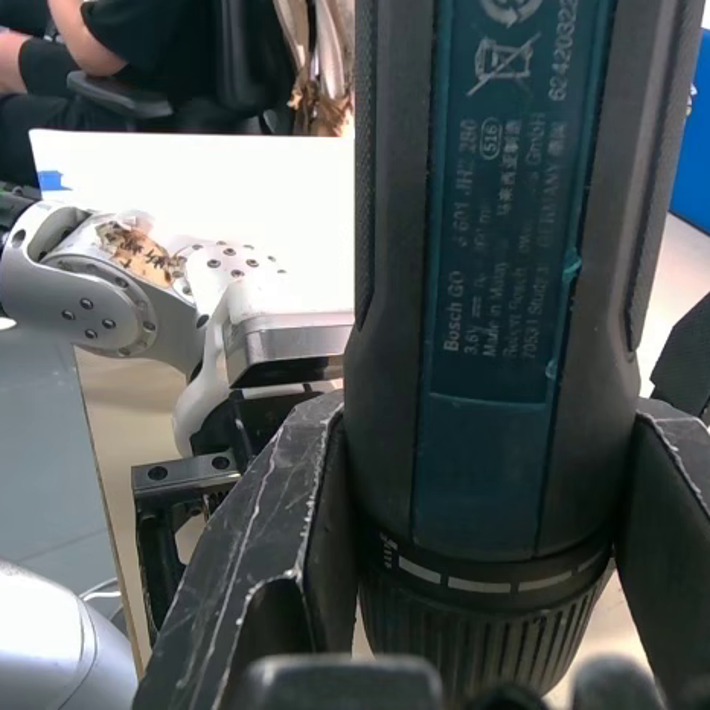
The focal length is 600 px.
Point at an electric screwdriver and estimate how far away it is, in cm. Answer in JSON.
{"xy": [521, 101], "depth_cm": 5.7}
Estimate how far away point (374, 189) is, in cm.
6.3
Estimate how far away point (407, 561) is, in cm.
7.5
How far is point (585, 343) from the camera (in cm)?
6.3
